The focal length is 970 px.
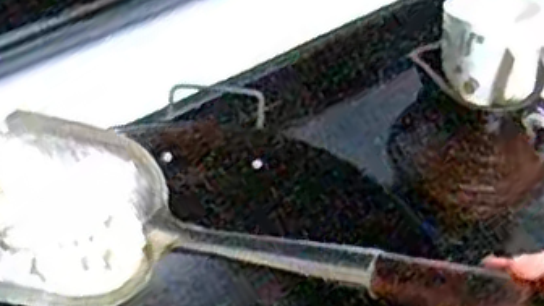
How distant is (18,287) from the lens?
519 mm

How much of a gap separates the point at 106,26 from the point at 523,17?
1.115 feet

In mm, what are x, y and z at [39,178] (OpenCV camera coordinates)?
(-125, 14, 523)

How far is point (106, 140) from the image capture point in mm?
536

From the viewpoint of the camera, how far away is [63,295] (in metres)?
0.522

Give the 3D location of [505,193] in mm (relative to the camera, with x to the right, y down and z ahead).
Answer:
(223, 39, 916)

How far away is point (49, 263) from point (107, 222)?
1.50 inches

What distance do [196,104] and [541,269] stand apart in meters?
0.387

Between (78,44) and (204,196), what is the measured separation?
175 millimetres

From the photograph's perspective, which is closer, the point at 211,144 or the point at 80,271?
the point at 80,271

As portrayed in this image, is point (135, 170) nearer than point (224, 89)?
Yes

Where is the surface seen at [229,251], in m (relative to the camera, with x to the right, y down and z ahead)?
(-0.022, 0.051, 0.499)

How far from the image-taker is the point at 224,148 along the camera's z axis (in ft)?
2.442

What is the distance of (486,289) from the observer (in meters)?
0.429

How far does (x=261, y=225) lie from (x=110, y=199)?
23.0 centimetres

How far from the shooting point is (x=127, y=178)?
0.533 m

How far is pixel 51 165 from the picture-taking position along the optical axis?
1.726 ft

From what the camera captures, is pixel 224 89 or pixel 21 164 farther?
pixel 224 89

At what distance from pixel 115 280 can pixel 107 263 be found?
11 millimetres

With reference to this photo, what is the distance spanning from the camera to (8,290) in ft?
1.706

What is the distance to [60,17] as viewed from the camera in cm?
78.2
